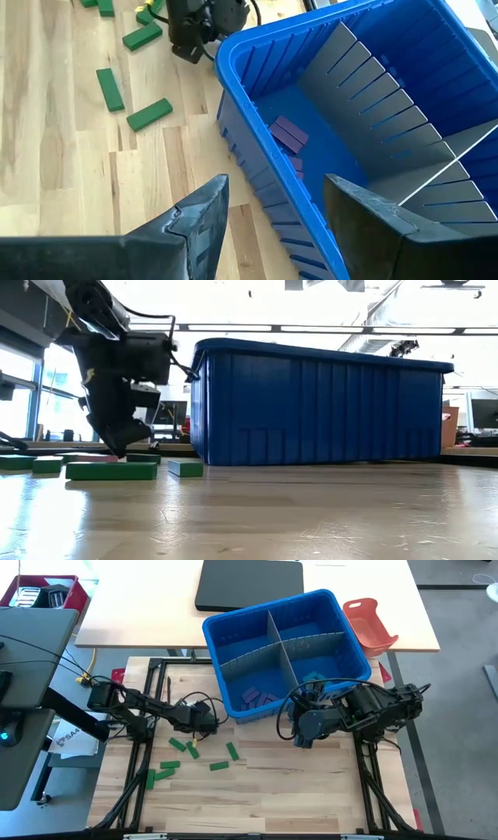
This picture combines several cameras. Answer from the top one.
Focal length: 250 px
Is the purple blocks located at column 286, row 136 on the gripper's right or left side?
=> Right
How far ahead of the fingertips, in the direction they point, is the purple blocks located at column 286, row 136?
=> Approx. 38.1 cm
